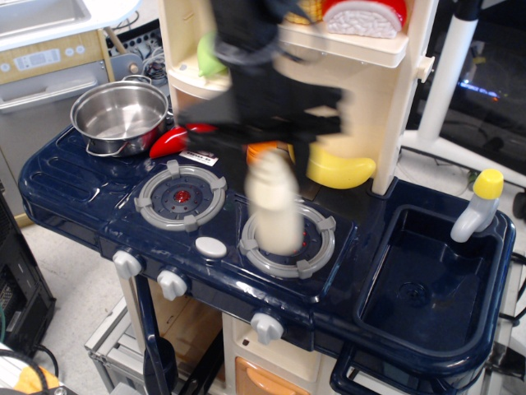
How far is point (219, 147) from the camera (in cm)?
30.4
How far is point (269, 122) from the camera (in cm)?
31.2
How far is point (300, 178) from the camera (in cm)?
33.2
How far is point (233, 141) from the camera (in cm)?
30.7
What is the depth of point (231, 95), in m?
0.279
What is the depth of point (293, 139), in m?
0.303
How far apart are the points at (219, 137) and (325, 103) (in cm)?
6.6
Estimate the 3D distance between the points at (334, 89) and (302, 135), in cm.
3.3
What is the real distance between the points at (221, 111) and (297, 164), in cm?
6.1
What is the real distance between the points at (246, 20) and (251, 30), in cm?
0.5
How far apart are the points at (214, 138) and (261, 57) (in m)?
0.068
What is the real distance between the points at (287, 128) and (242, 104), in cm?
3.8
